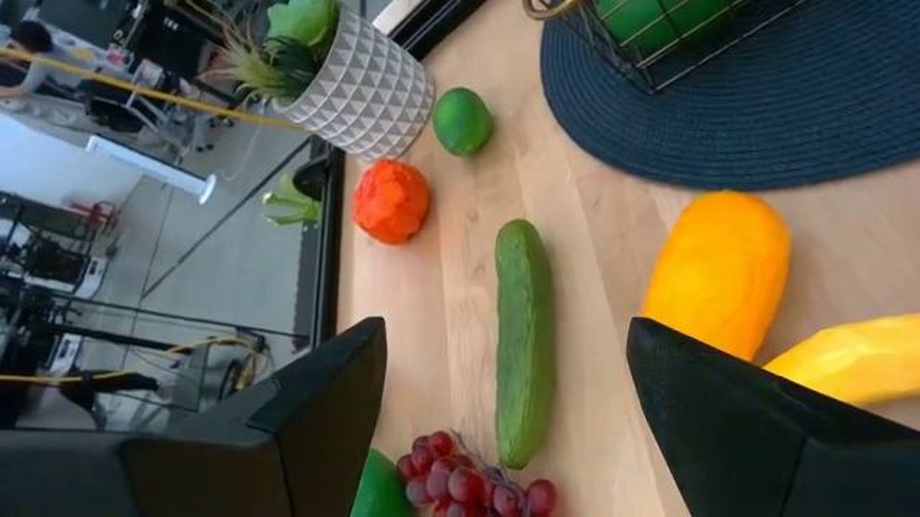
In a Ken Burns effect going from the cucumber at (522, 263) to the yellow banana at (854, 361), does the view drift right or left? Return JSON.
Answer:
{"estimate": "right"}
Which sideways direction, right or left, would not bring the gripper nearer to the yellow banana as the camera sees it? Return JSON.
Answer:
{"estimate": "left"}
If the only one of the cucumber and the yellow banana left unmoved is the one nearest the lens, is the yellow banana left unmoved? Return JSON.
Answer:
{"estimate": "yes"}
